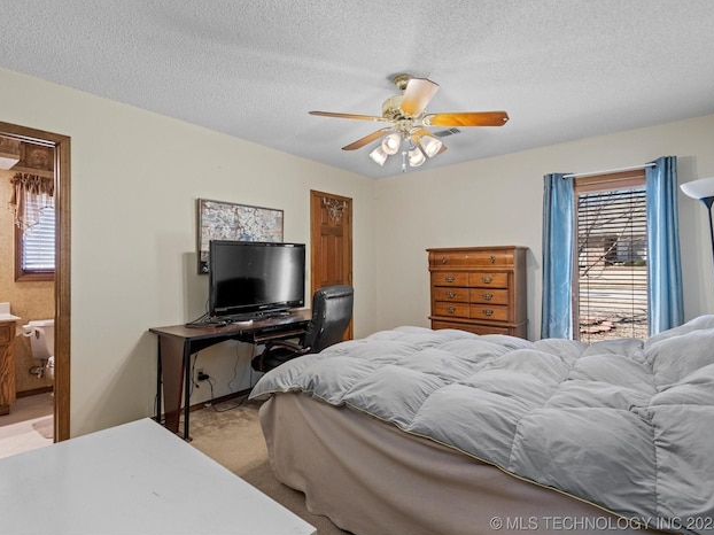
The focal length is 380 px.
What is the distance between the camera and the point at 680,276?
3.17 m

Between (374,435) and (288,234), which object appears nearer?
(374,435)

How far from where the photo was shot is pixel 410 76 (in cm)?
246

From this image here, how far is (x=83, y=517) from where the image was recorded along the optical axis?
2.36 ft

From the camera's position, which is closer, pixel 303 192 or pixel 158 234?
pixel 158 234

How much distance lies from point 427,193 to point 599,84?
2401 millimetres

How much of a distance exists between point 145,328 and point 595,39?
3.65 meters

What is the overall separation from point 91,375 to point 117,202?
1.31 m

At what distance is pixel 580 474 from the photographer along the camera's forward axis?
1.15 metres

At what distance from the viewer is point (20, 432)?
3.05 meters

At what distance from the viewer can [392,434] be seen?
1591 millimetres

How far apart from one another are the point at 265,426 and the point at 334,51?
2.21 metres

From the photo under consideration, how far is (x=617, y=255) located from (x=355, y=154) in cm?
284

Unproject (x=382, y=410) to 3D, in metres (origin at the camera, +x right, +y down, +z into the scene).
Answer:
(0.11, 0.60, 1.61)

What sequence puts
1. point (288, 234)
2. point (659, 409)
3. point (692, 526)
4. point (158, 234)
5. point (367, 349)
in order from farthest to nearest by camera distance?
point (288, 234)
point (158, 234)
point (367, 349)
point (659, 409)
point (692, 526)

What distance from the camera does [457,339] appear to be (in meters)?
2.56

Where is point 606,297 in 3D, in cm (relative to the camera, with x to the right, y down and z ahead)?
(247, 30, 378)

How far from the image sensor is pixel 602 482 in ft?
3.68

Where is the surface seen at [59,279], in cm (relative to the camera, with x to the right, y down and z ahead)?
(-208, 8, 268)

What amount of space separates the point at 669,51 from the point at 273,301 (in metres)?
3.42

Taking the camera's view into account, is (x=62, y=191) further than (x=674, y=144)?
No

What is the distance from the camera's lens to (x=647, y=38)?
2.08 metres

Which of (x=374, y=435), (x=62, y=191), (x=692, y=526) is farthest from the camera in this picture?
(x=62, y=191)
